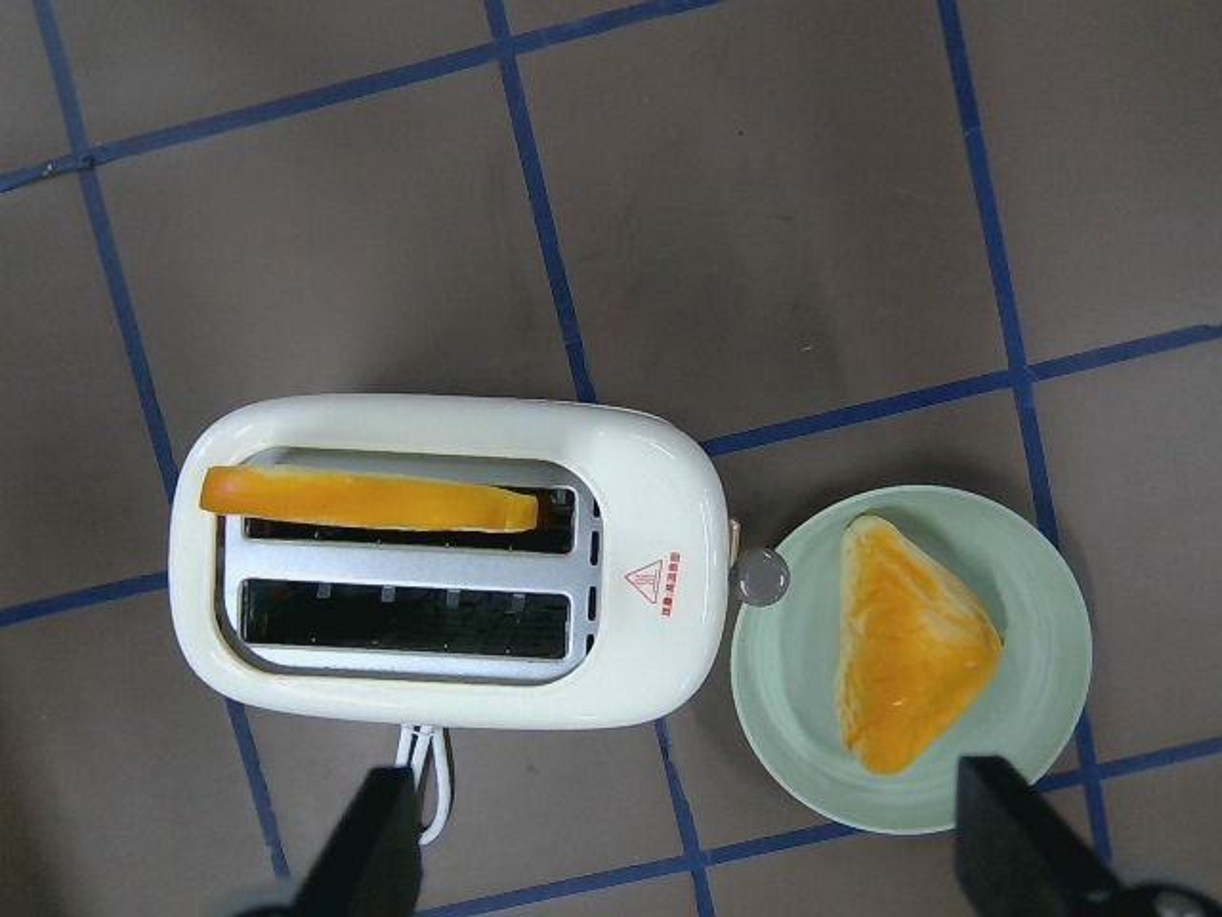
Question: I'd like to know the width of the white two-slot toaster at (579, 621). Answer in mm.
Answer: about 130mm

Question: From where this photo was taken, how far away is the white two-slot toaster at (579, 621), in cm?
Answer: about 34.9cm

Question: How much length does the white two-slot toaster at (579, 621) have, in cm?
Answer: about 21.9cm

